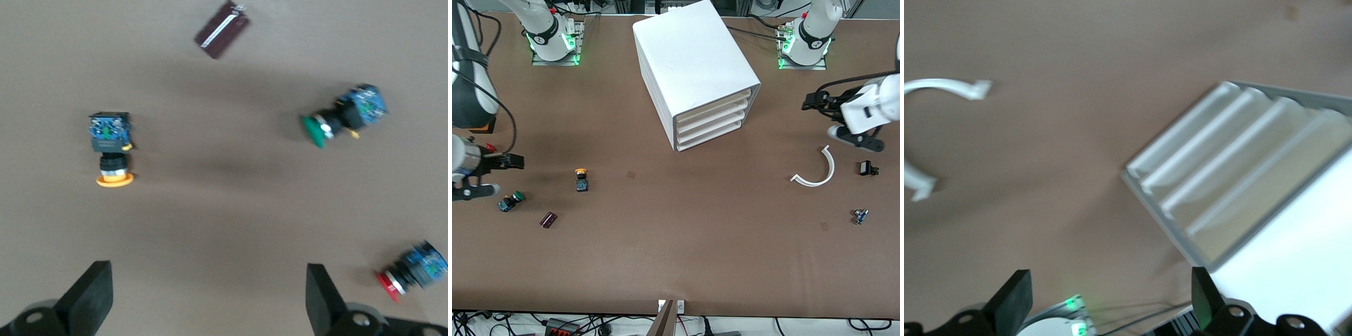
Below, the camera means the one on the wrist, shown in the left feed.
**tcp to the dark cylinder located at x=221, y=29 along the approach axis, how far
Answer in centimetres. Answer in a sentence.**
The approach depth from the fingertips to the dark cylinder located at x=221, y=29 is about 16.7 centimetres.

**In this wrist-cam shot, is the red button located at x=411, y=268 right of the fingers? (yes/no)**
yes

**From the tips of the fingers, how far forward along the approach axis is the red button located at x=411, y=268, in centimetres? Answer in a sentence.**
Looking down the gripper's axis, the fingertips are behind the red button located at x=411, y=268 by 21.7 centimetres.

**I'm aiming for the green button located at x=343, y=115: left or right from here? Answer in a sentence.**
Relative to the gripper, the green button located at x=343, y=115 is on the right.

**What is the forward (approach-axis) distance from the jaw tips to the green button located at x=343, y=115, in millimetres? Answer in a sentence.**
The along-axis distance from the fingertips to the green button located at x=343, y=115 works out to 181 millimetres.

